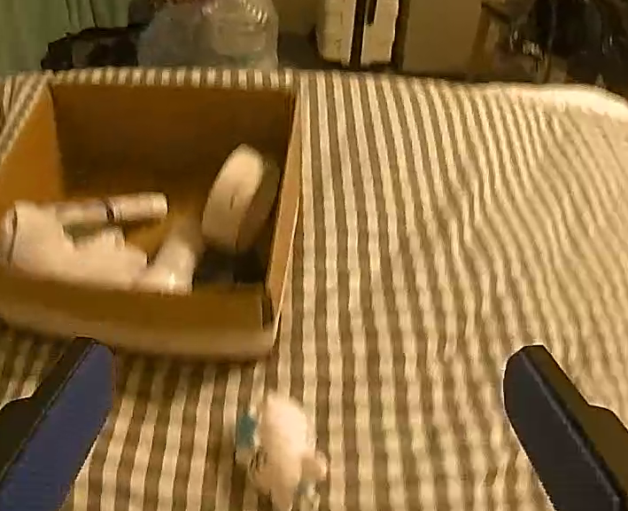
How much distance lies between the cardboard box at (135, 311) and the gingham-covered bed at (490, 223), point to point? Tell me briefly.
Somewhere around 33.2cm.

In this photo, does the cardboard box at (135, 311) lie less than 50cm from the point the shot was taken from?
yes

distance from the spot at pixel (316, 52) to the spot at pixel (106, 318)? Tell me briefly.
Straight line: 201.4cm.

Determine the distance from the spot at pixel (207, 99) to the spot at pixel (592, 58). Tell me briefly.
Close to 122.4cm.

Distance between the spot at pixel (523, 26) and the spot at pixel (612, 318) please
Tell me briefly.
Straight line: 111.2cm.

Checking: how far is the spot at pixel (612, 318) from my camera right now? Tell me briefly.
I'd say 43.8cm.

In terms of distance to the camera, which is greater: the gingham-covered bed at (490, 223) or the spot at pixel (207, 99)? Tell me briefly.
That's the gingham-covered bed at (490, 223).

